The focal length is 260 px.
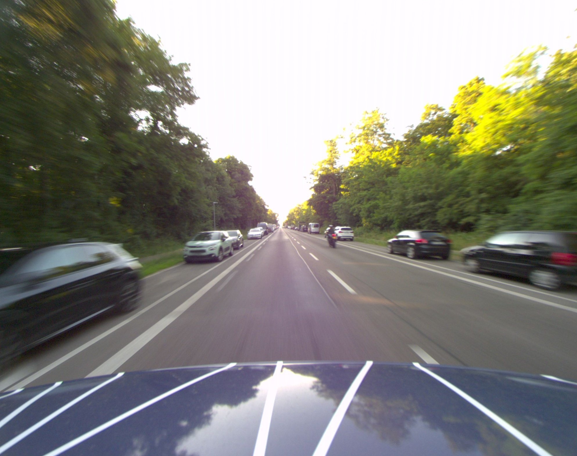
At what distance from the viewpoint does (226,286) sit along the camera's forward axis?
758 centimetres

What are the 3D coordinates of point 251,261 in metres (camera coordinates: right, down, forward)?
(-1.88, 1.65, 13.18)

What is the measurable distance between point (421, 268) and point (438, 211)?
14.7 meters

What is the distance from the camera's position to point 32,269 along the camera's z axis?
10.9 ft

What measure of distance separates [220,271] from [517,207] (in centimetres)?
1882

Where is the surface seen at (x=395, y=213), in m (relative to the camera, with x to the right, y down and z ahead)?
(11.17, -1.48, 28.02)

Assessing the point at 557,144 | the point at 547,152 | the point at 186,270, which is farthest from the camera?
the point at 547,152

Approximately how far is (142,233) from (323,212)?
5173cm

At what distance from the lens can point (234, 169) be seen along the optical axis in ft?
197

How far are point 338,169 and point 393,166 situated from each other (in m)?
23.8

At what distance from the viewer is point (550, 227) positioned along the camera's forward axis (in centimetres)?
1295

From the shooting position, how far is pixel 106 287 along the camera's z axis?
14.4ft

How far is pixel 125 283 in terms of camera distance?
16.3 ft

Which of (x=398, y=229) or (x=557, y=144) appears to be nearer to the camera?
(x=557, y=144)

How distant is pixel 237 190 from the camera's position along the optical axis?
193ft

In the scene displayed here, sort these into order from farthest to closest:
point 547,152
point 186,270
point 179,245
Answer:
point 179,245, point 547,152, point 186,270

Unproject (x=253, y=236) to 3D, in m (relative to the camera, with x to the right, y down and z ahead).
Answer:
(-4.72, 1.16, 34.85)

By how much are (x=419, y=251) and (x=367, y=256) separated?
10.3ft

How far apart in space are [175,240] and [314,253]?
14907mm

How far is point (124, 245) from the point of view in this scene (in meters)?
17.0

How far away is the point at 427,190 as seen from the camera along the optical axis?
79.2ft

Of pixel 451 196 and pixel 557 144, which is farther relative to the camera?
pixel 451 196

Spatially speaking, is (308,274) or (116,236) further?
(116,236)
